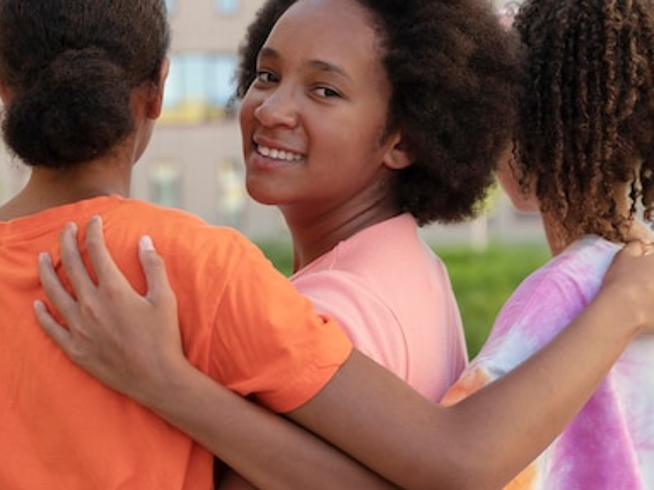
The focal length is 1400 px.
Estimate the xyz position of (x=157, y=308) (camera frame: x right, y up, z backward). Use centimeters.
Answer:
(-20, -8, -168)

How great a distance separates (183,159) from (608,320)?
36091 millimetres

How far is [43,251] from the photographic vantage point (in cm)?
175

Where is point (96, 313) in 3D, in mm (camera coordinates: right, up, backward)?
(-276, -82, -1692)

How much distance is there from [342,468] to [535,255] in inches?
454

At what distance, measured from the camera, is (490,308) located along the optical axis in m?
7.55

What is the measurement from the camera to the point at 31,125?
174 centimetres

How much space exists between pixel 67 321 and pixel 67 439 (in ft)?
0.46

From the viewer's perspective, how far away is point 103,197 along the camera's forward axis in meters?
1.77

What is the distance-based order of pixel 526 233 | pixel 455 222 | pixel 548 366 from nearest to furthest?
pixel 548 366 < pixel 455 222 < pixel 526 233

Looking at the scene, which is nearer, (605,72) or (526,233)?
(605,72)

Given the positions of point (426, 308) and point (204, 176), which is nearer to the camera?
point (426, 308)

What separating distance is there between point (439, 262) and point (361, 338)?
306 mm

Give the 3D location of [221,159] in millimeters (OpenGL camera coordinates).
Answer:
(-2796, 2256, -37309)

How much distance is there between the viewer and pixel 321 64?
201cm

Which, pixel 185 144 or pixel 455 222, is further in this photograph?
pixel 185 144

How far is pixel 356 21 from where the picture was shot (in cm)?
205

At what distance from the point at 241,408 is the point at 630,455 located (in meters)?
0.63

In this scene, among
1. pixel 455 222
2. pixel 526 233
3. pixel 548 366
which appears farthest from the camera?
pixel 526 233

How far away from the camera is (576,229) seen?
85.5 inches

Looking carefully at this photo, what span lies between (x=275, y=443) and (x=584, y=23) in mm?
853

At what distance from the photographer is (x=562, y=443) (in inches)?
78.0

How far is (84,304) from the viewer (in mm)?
1700
